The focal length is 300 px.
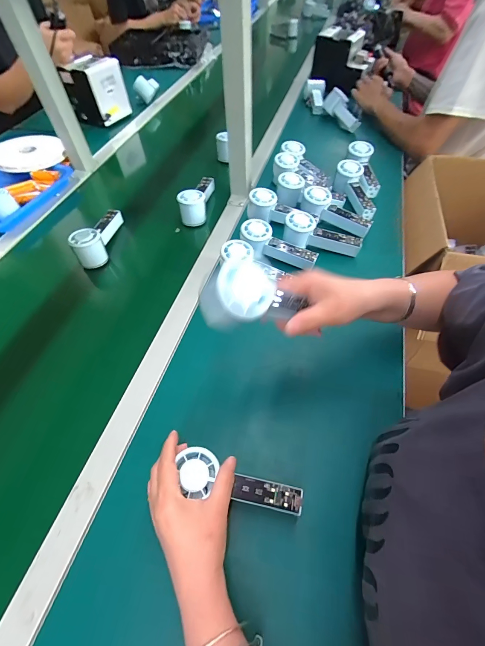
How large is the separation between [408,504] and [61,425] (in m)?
0.509

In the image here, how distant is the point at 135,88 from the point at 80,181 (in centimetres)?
46.6

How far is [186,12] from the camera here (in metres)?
1.515

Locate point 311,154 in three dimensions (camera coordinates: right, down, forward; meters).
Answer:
(0.231, -0.563, 1.012)

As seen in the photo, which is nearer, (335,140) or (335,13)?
(335,140)

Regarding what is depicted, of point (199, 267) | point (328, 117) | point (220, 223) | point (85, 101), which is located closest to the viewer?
point (199, 267)

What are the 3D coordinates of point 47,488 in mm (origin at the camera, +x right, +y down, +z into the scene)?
(-296, 252, 461)

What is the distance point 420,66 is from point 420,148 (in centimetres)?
102.0

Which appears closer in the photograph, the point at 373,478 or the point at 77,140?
the point at 373,478

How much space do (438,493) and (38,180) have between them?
36.91 inches

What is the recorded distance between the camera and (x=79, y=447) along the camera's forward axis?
50.6 cm

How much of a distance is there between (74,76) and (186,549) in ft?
3.749

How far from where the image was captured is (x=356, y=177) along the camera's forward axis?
701 millimetres

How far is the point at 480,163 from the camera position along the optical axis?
2.406 feet

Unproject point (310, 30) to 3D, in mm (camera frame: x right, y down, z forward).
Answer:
(450, -1930, 1996)

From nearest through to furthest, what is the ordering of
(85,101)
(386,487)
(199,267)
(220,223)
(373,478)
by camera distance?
1. (386,487)
2. (373,478)
3. (199,267)
4. (220,223)
5. (85,101)

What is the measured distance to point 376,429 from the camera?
43.9 cm

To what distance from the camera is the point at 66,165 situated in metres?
0.778

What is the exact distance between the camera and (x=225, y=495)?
31.3cm

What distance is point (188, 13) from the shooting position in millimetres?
1516

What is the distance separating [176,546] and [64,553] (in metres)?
0.156

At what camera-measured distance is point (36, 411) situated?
1.625 ft

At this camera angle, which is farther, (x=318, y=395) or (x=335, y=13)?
(x=335, y=13)
